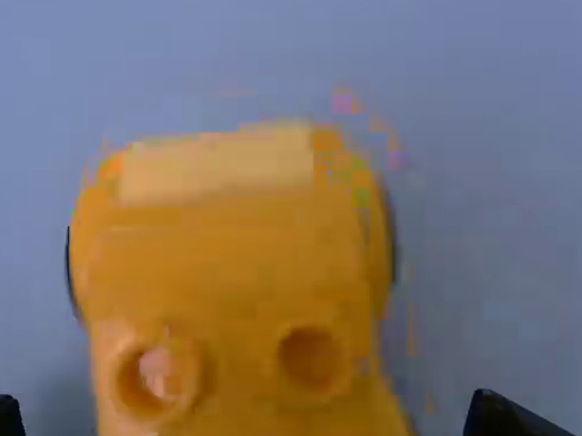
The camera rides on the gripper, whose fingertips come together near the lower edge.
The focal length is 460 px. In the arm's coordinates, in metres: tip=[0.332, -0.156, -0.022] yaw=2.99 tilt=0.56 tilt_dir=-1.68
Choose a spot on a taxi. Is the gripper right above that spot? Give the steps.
Taxi: at (231, 314)
Spot straight below the gripper: (243, 418)
Offset right in the picture: about 0.000 m
Offset up in the picture: about 0.022 m
Picture right, in the arm's axes = (cos(yaw), sin(yaw)) = (cos(2.99), sin(2.99)) = (-0.989, 0.151)
Picture up, in the arm's axes = (-sin(yaw), cos(yaw)) = (-0.151, -0.989)
Move = offset right * picture right + offset up * picture up = 0.000 * (-0.989, 0.151) + 0.022 * (-0.151, -0.989) = (-0.003, -0.022) m
New position = tip + move = (0.332, -0.156) + (-0.003, -0.022) = (0.329, -0.178) m
Distance to move = sqrt((-0.003)^2 + (-0.022)^2) = 0.022 m
Lined up (within 0.02 m)? 0.022 >= 0.02, so no
